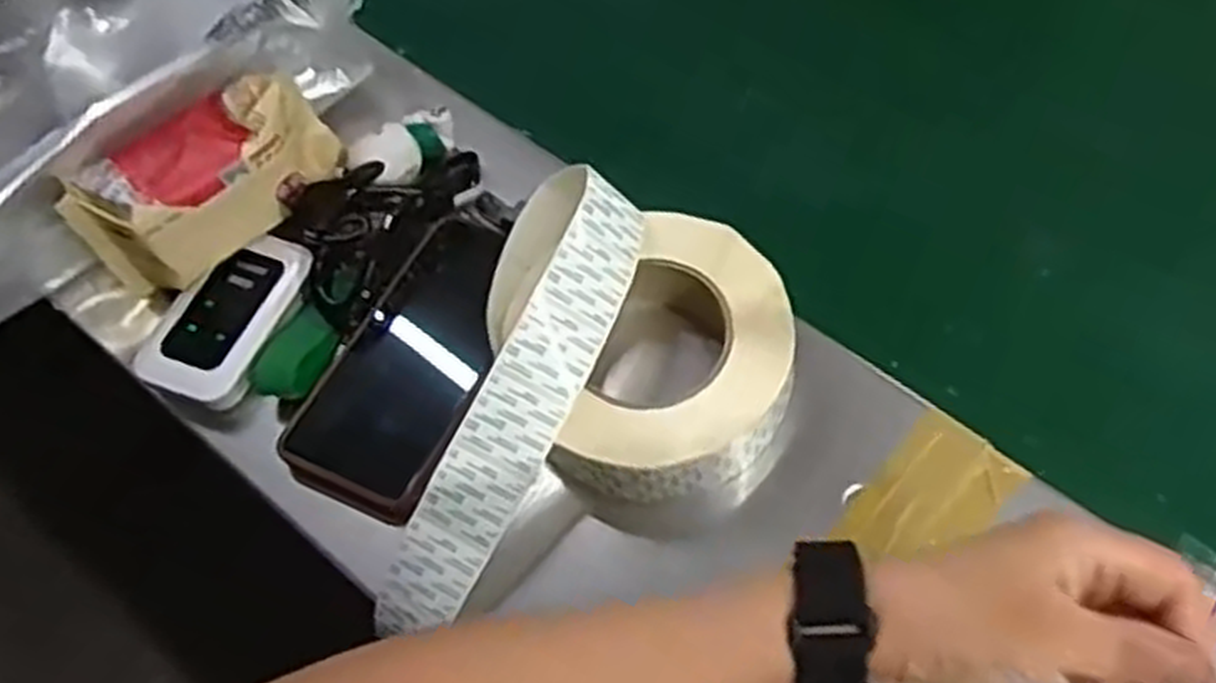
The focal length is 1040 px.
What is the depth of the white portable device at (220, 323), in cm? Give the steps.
Opposite edges: (269, 235), (177, 400)
True size ~ 9.8 cm
Apparent size = sqrt((269 - 177)**2 + (400 - 235)**2) = 189 px
Depth = focal length * true size / apparent size = 1040 * 9.8 / 189 = 53.9 cm
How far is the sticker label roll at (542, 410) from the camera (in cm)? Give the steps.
Opposite edges: (590, 168), (422, 632)
True size ~ 22.5 cm
Apparent size = sqrt((590 - 422)**2 + (632 - 168)**2) = 493 px
Depth = focal length * true size / apparent size = 1040 * 22.5 / 493 = 47.5 cm
